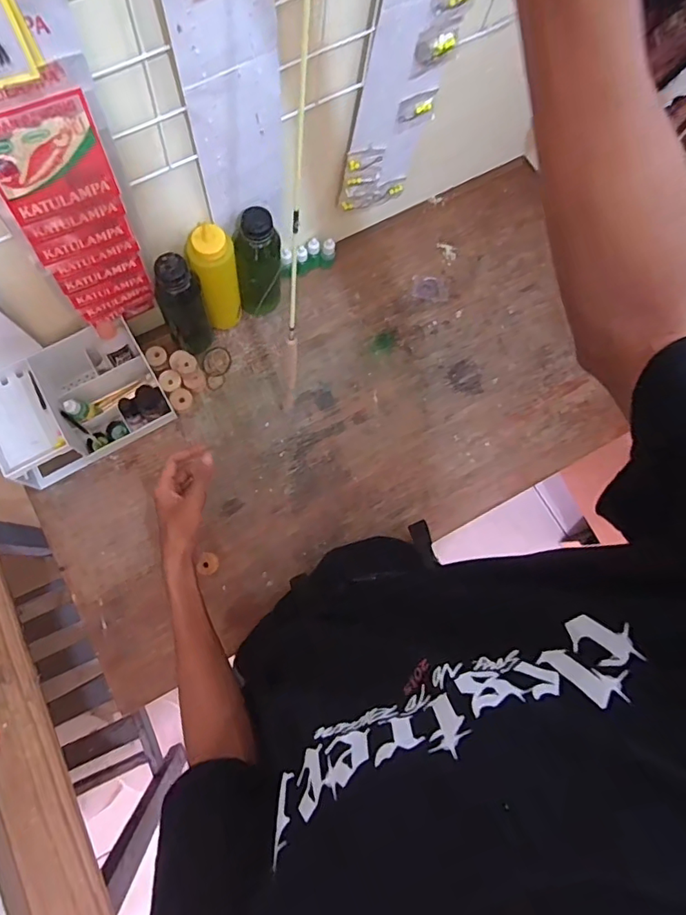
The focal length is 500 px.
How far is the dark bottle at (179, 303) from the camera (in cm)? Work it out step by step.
Opposite edges: (167, 252), (195, 356)
Real size ≈ 15.2 cm
Size in the image = √((195 − 167)² + (356 − 252)²) = 108 px
Distance from the camera = focal length × real size ÷ size in the image = 500 × 15.2 ÷ 108 = 70.4 cm
